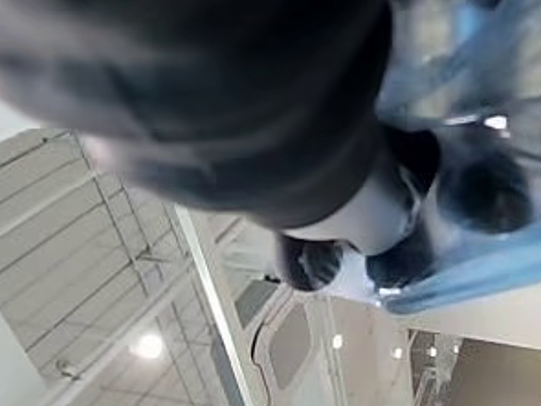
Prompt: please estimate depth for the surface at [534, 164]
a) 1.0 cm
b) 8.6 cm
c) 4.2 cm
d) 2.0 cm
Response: b) 8.6 cm

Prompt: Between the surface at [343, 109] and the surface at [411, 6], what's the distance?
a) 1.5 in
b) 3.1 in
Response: b) 3.1 in

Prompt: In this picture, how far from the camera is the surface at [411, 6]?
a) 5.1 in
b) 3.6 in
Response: a) 5.1 in

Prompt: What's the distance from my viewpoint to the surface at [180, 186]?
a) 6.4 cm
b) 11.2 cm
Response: a) 6.4 cm

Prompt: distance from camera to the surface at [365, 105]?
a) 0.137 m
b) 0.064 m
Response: b) 0.064 m

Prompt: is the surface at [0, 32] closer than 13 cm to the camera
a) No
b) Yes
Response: b) Yes

